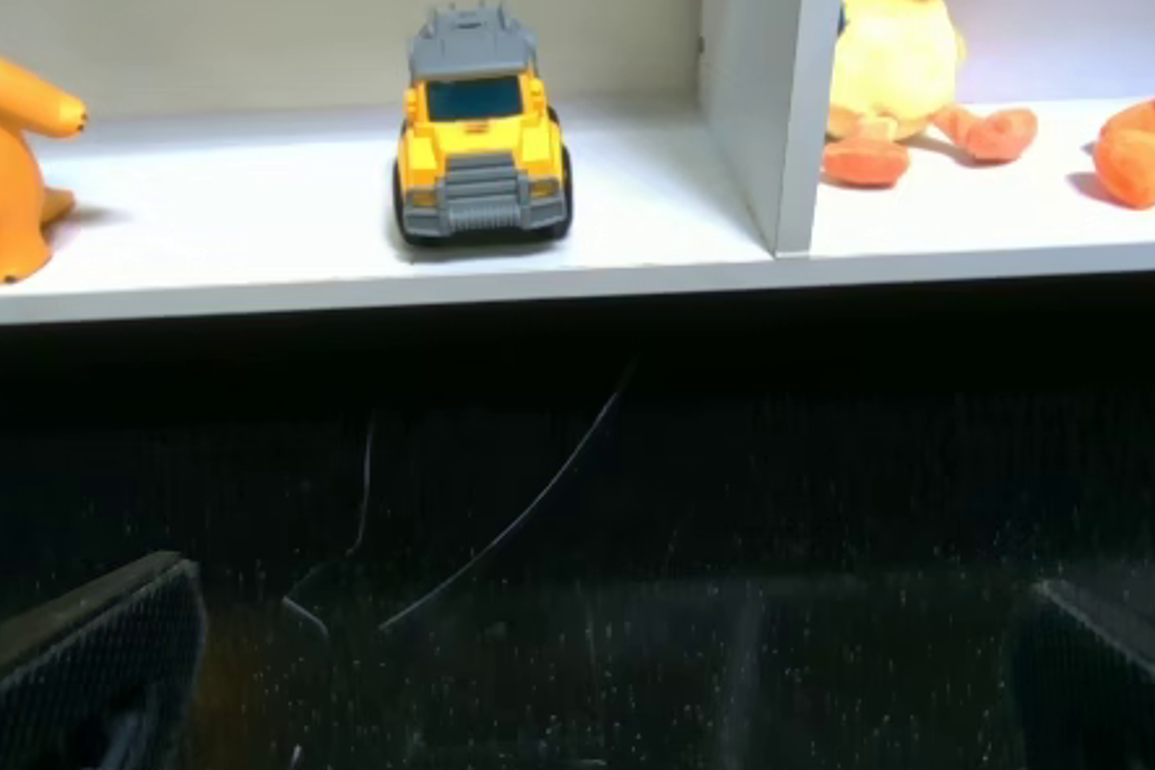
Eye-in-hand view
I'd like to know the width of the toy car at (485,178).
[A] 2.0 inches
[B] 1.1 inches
A
